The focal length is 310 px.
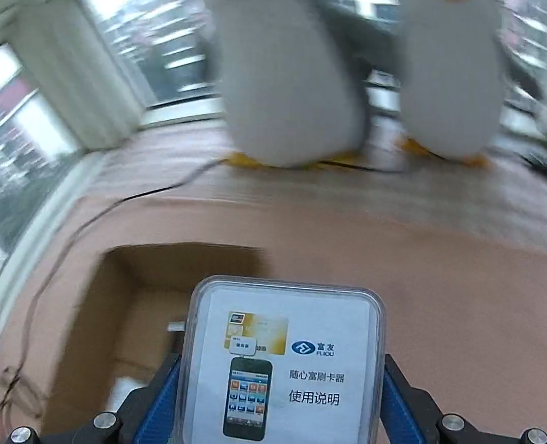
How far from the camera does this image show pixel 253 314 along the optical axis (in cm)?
9.7

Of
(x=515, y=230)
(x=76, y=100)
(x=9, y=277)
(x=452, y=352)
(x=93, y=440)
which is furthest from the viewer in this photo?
(x=76, y=100)

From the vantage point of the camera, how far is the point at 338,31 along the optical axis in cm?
24.1

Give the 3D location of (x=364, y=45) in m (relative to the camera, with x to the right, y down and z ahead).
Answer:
(0.082, -0.168, 0.251)

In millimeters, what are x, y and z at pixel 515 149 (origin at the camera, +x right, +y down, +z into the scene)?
(286, -102, 289)

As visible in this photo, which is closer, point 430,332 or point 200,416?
point 200,416

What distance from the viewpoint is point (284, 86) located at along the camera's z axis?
0.904 feet

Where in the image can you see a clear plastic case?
[282,381]

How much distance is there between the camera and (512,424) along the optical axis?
13.5 centimetres

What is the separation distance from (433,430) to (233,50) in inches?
12.30

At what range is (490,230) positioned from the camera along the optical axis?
0.237 meters

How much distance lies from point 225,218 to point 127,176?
0.797ft

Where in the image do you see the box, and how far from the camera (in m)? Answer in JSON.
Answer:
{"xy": [109, 310], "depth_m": 0.258}

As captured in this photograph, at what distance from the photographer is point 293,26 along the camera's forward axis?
233 mm

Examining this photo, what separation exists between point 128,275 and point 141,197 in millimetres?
158

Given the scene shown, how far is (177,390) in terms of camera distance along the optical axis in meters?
0.089

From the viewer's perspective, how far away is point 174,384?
90mm

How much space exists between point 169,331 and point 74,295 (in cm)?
18.1

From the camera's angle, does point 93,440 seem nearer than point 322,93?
Yes
